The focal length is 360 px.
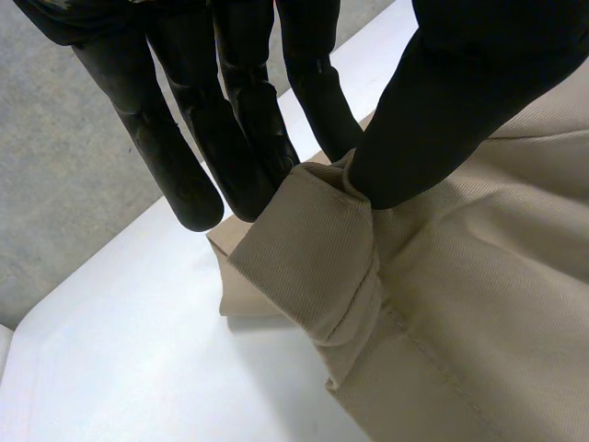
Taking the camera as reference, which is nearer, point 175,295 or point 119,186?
point 175,295

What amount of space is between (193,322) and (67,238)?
0.420m

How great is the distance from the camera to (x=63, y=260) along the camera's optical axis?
64.2 centimetres

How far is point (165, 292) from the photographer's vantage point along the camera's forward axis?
42.4 cm

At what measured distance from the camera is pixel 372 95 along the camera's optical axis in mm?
516

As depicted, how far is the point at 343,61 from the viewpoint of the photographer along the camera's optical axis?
0.702 meters

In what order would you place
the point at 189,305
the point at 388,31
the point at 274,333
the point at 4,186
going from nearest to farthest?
the point at 274,333
the point at 189,305
the point at 4,186
the point at 388,31

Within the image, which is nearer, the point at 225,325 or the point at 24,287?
the point at 225,325

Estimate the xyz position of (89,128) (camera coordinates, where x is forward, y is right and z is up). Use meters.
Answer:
(0.604, -0.347, 0.161)

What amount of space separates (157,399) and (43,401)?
194mm

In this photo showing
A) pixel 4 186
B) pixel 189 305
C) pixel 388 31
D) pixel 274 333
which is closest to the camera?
pixel 274 333

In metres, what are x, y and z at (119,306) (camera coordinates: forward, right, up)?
(0.462, -0.227, -0.106)

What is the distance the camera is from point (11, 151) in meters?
0.560

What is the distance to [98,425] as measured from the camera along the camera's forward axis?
0.323 metres

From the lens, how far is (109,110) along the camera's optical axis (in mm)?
610

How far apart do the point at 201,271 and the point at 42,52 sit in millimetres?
438

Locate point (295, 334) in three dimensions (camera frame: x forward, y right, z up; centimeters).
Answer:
(27.6, 0.0, -8.5)

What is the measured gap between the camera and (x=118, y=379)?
1.163 feet

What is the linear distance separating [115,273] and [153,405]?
29.8 centimetres

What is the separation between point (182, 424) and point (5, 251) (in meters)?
0.520

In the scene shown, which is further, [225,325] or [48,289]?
[48,289]

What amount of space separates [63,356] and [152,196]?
0.325 m

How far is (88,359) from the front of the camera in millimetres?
411
